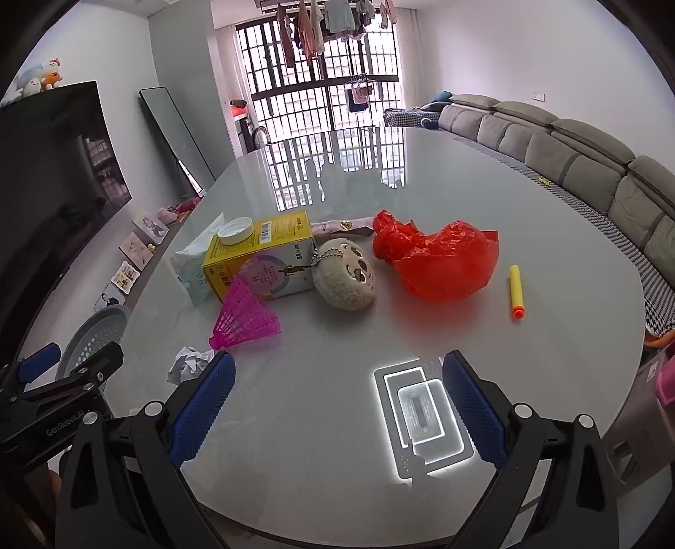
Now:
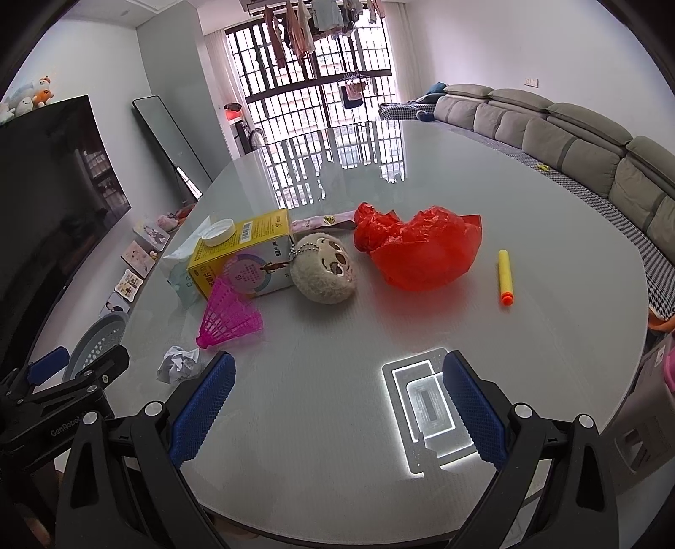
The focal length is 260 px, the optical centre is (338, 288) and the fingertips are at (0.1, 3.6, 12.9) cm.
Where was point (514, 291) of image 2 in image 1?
[525, 305]
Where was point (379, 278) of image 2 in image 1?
[398, 287]
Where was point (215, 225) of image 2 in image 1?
[231, 223]
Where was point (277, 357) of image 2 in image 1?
[296, 362]
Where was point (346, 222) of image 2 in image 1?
[362, 229]
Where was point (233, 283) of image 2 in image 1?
[250, 284]
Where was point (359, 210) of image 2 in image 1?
[379, 217]
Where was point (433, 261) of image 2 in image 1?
[455, 274]
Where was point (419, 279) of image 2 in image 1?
[442, 291]
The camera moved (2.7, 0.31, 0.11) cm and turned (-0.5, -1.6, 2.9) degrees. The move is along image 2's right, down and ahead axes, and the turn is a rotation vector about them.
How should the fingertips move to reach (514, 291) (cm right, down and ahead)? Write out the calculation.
In image 1: (525, 305)
Lens distortion: too large to triangulate
Depth ≈ 22.4 cm
Right of the camera ≈ 18.2 cm
Down from the camera ≈ 0.3 cm
Offset = (right, down, depth) − fingertips = (18.2, 0.3, 22.4) − (0.1, 3.6, 12.9) = (18.1, -3.3, 9.5) cm
Between the fingers? no
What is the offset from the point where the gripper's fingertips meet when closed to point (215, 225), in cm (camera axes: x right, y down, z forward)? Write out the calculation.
In image 1: (231, 223)
Lens distortion: too large to triangulate
Depth ≈ 27.6 cm
Right of the camera ≈ -14.6 cm
Down from the camera ≈ -7.5 cm
Offset = (right, down, depth) − fingertips = (-14.6, -7.5, 27.6) − (0.1, 3.6, 12.9) = (-14.7, -11.1, 14.7) cm
Between the fingers? no
